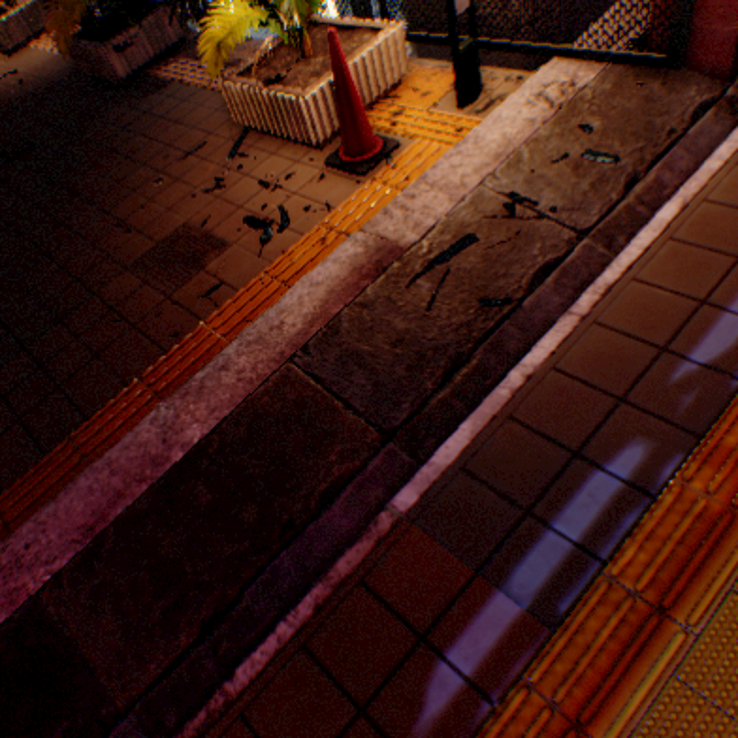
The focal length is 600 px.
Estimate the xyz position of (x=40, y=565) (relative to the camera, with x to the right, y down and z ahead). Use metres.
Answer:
(-1.54, 0.92, 2.62)

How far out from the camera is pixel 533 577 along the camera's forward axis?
247cm

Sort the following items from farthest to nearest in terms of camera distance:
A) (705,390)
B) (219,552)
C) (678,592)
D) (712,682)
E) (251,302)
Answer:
(251,302)
(705,390)
(219,552)
(678,592)
(712,682)

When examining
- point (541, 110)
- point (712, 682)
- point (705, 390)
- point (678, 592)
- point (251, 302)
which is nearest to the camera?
point (712, 682)

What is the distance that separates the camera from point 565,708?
2174 mm

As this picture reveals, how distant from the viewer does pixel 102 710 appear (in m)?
2.33

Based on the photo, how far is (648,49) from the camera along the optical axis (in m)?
4.18

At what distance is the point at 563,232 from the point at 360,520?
1.96 m

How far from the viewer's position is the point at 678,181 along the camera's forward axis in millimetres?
3698

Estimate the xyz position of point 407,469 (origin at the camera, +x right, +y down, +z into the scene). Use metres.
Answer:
(0.16, 0.46, 2.86)

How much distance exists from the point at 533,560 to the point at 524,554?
0.13ft

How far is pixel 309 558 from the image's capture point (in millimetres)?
2650

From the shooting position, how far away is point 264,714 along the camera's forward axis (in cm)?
231

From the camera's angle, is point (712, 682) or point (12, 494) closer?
point (712, 682)

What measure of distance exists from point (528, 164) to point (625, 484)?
2.04m

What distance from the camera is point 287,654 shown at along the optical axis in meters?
2.43

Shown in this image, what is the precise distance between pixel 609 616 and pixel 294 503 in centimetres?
129

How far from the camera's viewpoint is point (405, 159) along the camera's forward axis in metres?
4.13

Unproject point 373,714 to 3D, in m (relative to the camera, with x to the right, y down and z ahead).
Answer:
(0.00, 1.26, 2.25)

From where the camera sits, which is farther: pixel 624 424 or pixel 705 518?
pixel 624 424

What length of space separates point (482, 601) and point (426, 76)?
155 inches

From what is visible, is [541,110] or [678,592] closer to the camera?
[678,592]

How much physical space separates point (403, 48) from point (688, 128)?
6.54 feet
